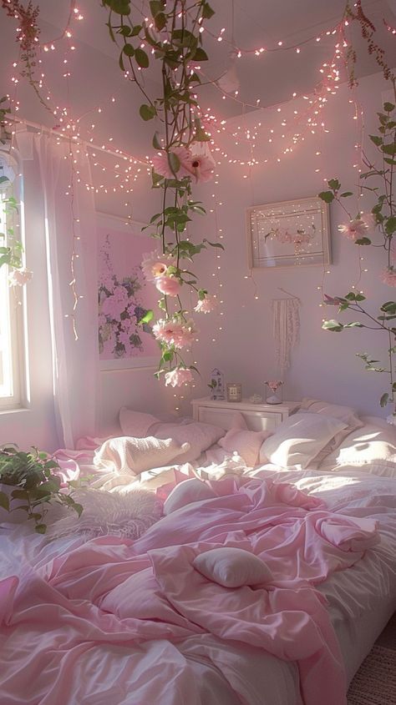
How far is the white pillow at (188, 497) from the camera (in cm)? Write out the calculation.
Opposite edges: (163, 502), (211, 484)
True size ≈ 18.2 cm
Size in pixels = √((211 − 163)² + (502 − 484)²) = 51 px
Focal length ≈ 550 px
Depth = focal length × true size ÷ size in pixels = 550 × 18.2 ÷ 51 = 196.3 cm
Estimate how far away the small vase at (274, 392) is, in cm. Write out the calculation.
Opposite edges: (274, 381), (274, 404)
True size ≈ 14.9 cm
Size in pixels = 404 − 381 = 23 px
Depth = focal length × true size ÷ size in pixels = 550 × 14.9 ÷ 23 = 356.3 cm
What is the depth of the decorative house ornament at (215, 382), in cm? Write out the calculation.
Opposite edges: (215, 368), (217, 400)
True size ≈ 21.9 cm
Size in pixels = √((217 − 215)² + (400 − 368)²) = 32 px
Depth = focal length × true size ÷ size in pixels = 550 × 21.9 ÷ 32 = 376.4 cm
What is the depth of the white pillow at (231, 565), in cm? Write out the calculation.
Opposite edges: (197, 572), (265, 563)
True size ≈ 17.0 cm
Size in pixels = √((265 − 197)² + (572 − 563)²) = 69 px
Depth = focal length × true size ÷ size in pixels = 550 × 17.0 ÷ 69 = 135.5 cm
